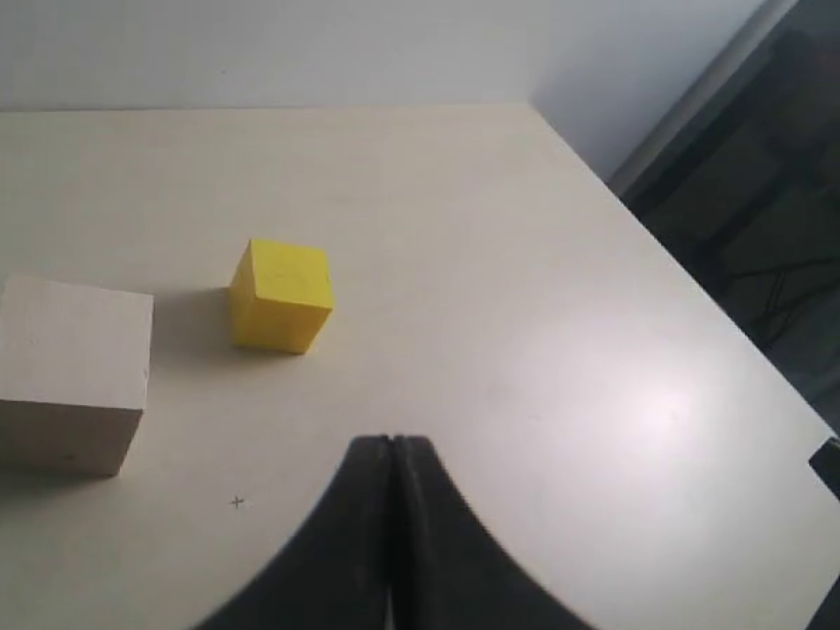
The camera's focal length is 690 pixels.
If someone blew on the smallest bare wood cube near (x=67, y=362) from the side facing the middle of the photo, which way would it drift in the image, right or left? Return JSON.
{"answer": "left"}
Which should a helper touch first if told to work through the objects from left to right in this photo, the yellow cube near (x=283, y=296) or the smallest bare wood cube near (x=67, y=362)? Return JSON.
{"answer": "the smallest bare wood cube"}
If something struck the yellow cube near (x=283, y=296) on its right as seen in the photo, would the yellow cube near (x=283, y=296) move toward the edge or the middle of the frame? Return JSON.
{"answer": "the edge"}
